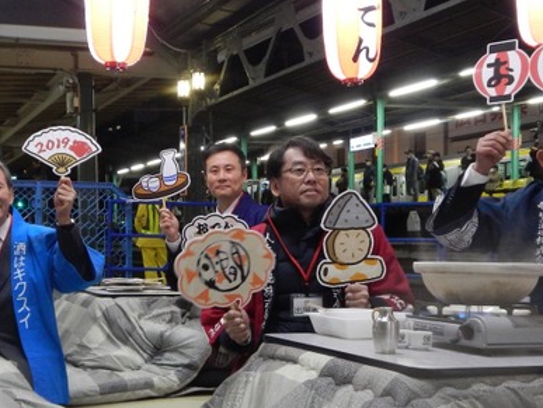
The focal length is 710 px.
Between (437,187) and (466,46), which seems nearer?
(466,46)

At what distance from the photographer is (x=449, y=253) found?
2.94 m

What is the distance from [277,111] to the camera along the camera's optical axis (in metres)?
12.6

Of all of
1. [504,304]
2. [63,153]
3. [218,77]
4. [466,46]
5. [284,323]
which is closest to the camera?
[504,304]

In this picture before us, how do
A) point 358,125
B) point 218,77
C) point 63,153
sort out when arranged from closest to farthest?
point 63,153
point 218,77
point 358,125

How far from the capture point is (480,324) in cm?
174

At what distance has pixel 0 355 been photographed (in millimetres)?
2961

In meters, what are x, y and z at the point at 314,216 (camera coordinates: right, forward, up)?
(0.17, 2.84, -0.05)

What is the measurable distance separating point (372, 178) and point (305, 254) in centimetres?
975

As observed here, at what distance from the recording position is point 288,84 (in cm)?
1070

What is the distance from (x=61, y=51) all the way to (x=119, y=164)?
969cm

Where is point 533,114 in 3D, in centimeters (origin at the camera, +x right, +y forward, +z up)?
(443, 1300, 148)

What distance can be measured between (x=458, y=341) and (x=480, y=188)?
78 cm

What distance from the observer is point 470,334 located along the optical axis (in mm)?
1778

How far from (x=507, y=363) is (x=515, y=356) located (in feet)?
0.40

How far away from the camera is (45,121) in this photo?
15153 millimetres

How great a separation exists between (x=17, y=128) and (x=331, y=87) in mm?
8098

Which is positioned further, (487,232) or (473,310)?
(487,232)

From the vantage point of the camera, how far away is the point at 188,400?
13.3 feet

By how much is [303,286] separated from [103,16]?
4.58m

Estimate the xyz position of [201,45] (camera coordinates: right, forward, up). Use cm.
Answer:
(-108, 1099, 235)

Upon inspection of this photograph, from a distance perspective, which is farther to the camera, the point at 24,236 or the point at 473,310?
the point at 24,236

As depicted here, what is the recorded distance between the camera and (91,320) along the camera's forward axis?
5097 millimetres
